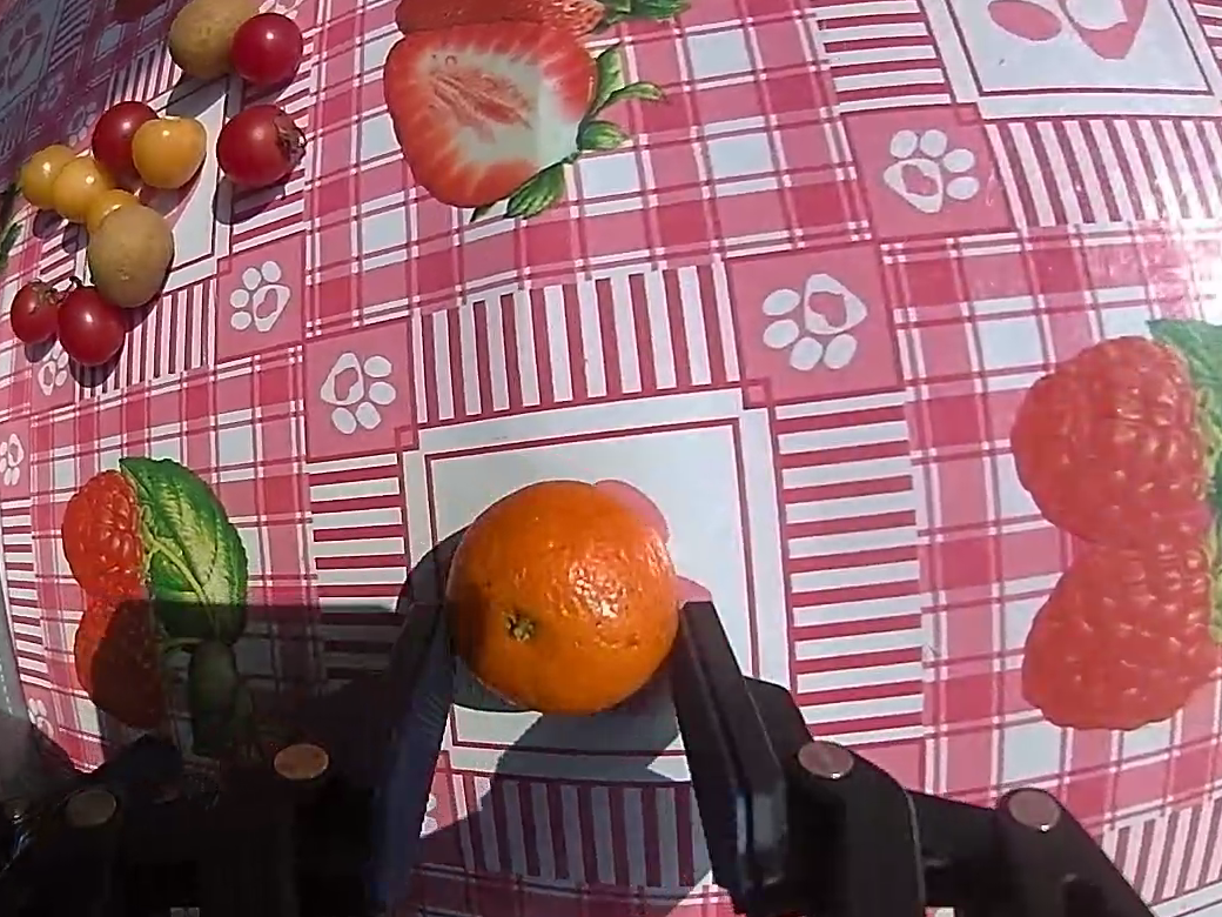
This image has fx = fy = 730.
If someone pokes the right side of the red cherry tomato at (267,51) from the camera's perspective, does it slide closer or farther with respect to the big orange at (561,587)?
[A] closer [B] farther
B
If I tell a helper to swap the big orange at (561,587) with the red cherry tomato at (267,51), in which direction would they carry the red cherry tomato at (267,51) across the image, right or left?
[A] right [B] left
A
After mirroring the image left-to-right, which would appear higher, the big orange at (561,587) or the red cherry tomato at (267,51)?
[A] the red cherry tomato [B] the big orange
A
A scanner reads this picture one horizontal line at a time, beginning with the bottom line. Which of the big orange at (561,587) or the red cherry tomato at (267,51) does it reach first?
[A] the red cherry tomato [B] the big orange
B
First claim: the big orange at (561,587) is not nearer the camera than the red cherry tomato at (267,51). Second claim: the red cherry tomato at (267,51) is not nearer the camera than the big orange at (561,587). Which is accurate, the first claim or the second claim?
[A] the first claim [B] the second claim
B
